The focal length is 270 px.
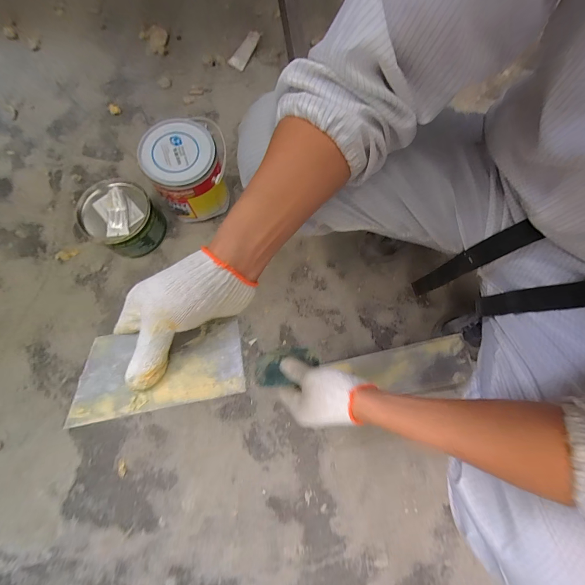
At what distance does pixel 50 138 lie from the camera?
73.4 cm

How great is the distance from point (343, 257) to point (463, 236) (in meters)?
0.309

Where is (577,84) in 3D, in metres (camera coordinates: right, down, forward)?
(0.210, -0.153, 0.198)

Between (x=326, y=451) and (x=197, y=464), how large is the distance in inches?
10.75

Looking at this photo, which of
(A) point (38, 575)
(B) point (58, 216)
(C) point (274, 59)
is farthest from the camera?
(C) point (274, 59)

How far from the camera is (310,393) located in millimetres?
354

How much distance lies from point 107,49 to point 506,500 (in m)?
1.284

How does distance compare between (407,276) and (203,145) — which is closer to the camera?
(203,145)

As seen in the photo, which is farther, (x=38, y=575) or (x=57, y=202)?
(x=57, y=202)

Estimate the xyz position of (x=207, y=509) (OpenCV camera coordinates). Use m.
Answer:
(-0.172, 0.440, 0.547)

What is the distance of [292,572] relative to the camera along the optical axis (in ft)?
1.734

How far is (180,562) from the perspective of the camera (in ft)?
1.719

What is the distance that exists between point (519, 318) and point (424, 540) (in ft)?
1.649

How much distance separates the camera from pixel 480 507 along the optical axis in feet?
0.952

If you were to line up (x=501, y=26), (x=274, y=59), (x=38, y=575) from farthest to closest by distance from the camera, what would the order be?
1. (x=274, y=59)
2. (x=38, y=575)
3. (x=501, y=26)

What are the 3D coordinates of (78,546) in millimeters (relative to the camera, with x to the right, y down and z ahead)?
(-417, 493, 524)

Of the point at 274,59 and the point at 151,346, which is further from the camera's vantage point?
the point at 274,59

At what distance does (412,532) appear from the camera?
0.549 metres

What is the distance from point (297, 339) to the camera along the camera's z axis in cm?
63.2

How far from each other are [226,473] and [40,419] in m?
0.421

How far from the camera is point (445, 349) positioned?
582 millimetres

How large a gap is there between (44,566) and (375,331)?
808 mm

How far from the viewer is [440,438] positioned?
10.81 inches
